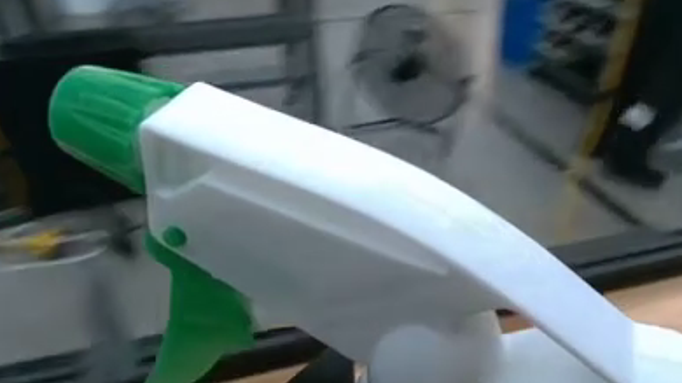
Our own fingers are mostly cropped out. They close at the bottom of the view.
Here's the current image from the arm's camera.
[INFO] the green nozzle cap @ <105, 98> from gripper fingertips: 7 cm
